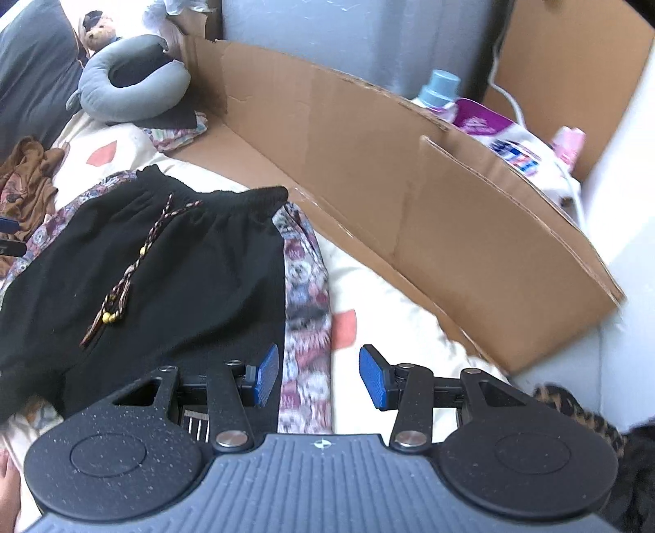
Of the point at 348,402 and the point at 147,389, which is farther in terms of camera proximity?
the point at 348,402

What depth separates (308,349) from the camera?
12.18 inches

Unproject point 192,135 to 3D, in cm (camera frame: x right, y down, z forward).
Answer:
(-29.5, -31.4, 57.7)

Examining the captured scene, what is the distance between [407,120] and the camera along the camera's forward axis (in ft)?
0.941

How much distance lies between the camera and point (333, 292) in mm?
368

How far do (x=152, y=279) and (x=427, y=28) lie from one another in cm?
49.9

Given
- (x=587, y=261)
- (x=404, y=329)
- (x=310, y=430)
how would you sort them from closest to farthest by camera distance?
(x=587, y=261)
(x=310, y=430)
(x=404, y=329)

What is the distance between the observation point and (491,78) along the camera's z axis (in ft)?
1.228

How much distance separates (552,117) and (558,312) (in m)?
0.387

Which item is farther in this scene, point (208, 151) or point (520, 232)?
point (208, 151)

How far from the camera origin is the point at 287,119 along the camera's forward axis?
0.455 metres

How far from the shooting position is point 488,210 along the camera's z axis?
0.245 metres

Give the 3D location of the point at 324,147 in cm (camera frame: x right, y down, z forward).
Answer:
(-0.1, -18.9, 41.9)

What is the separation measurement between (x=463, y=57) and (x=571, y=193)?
33.9 centimetres

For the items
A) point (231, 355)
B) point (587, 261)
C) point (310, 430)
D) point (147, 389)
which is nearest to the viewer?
point (147, 389)

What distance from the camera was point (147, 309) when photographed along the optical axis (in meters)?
0.316

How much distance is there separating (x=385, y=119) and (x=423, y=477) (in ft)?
1.137

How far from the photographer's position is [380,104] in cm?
30.4

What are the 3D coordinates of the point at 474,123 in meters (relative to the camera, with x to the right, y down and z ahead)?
(0.168, -0.173, 0.283)

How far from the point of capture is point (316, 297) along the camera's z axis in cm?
33.3

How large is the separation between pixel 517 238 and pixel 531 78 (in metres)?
0.383

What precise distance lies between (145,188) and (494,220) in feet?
1.570

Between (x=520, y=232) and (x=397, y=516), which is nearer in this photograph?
(x=397, y=516)
